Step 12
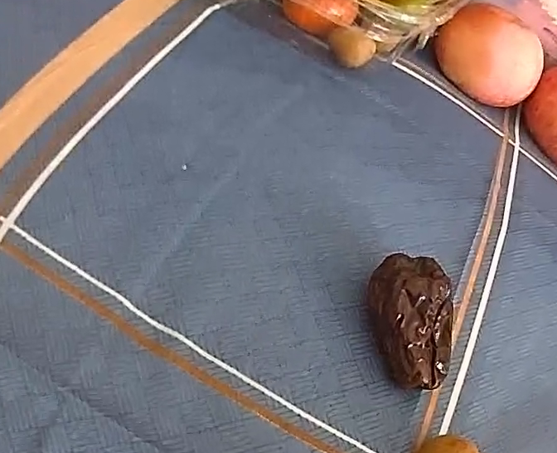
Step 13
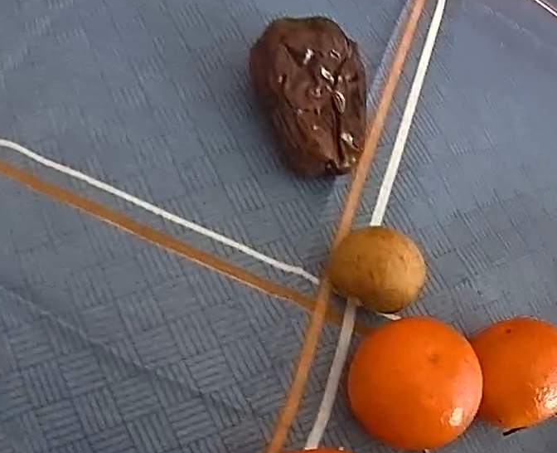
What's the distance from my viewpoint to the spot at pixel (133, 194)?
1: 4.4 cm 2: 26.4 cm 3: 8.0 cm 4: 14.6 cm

4

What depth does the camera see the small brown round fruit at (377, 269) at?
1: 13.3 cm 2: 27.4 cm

1

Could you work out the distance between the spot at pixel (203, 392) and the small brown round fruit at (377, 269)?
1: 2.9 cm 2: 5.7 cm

2

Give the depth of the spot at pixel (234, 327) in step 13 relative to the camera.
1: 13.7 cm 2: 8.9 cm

1

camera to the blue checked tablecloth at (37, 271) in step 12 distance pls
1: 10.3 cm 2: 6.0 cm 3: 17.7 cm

3

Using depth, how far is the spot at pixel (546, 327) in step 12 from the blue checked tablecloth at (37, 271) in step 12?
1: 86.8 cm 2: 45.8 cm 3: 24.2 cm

3

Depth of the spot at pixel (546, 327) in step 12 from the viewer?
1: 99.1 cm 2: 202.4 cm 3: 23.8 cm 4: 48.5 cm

3

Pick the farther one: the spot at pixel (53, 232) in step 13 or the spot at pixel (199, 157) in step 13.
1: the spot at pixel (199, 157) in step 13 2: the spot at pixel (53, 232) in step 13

1

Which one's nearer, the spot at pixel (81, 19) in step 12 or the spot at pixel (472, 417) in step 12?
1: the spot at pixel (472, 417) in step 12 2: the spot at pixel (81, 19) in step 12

1

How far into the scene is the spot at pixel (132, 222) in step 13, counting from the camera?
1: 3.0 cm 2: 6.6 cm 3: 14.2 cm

3

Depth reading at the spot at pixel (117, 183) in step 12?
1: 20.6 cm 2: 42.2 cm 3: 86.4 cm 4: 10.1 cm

1

